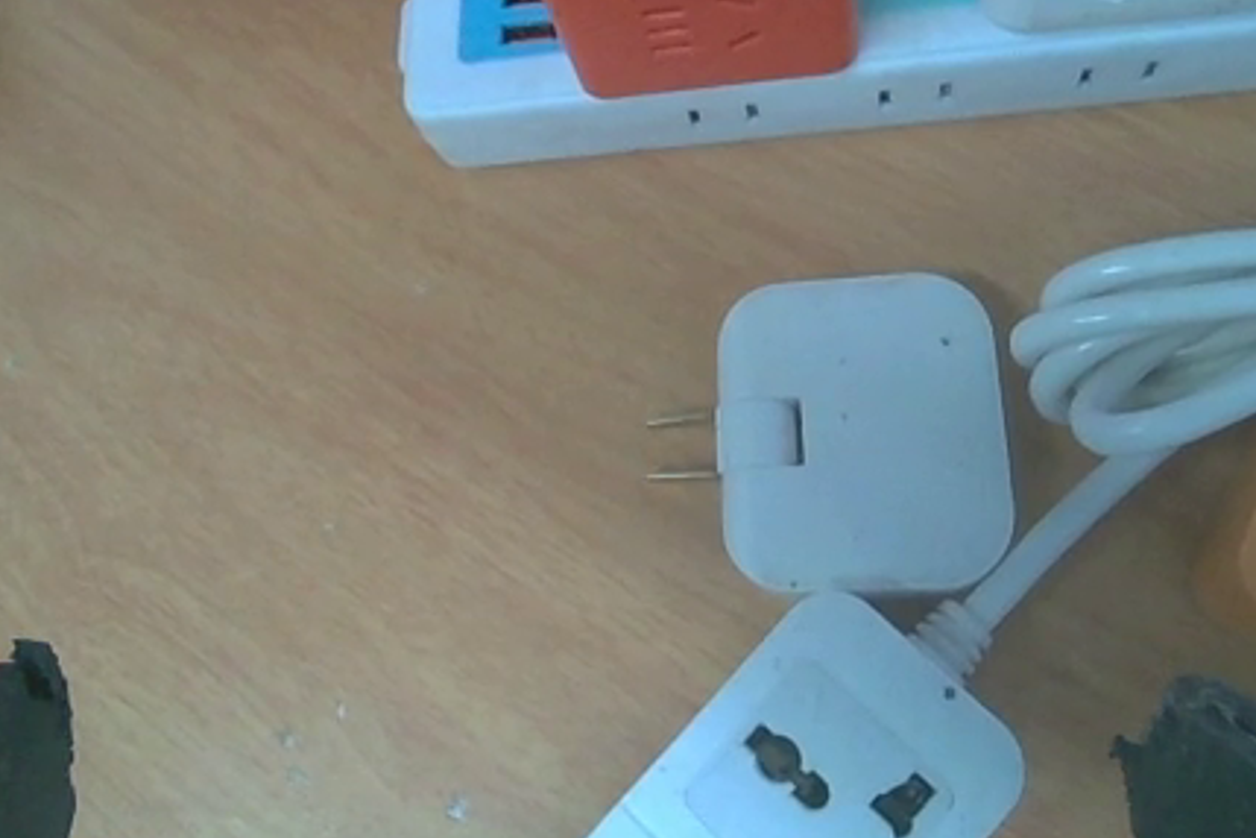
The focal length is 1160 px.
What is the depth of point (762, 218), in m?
0.266
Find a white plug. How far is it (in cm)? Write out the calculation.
Pixel: (865, 452)
Edge pixels: (717, 447), (1006, 428)
Size in pixels = √((1006 - 717)² + (447 - 428)²) = 290 px
Actual size ≈ 5.7 cm
Depth = focal length · actual size / size in pixels = 1160 · 5.7 / 290 = 22.8 cm
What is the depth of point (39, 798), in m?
0.090
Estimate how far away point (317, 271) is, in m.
0.288
